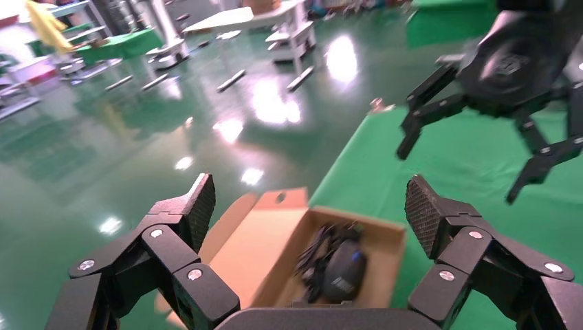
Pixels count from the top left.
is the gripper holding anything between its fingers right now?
No, nothing
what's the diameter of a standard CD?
A standard CD is 120 mm in diameter.
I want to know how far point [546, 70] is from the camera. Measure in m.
Around 0.257m
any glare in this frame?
Yes, bright light reflections on the shiny floor
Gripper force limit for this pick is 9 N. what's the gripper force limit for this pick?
The gripper force limit is 9 N.
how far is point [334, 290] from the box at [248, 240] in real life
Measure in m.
Around 0.212m
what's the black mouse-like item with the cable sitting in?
An open cardboard box
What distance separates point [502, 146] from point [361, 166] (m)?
Around 0.312m
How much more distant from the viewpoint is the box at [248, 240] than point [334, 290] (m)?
Around 0.138m
